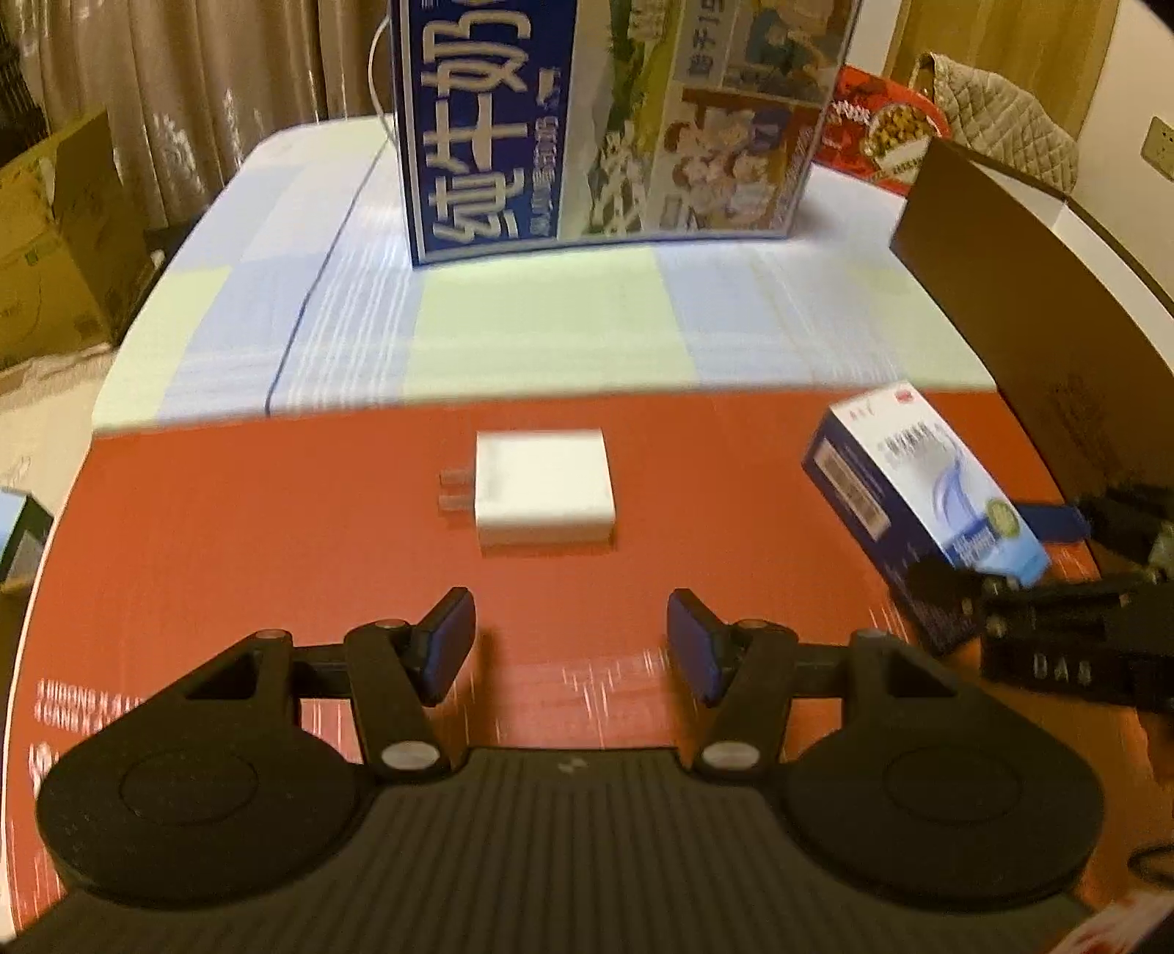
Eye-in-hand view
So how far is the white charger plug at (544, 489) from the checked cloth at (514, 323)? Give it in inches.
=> About 4.9in apart.
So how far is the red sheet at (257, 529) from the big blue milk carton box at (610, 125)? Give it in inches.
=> About 10.9in apart.
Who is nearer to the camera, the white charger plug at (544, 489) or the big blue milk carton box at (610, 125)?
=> It looks like the white charger plug is nearer.
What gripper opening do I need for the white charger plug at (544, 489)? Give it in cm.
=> 4.5cm wide.
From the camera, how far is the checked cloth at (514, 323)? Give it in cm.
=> Approximately 28.8cm.
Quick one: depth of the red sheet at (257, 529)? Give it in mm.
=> About 205mm from the camera.
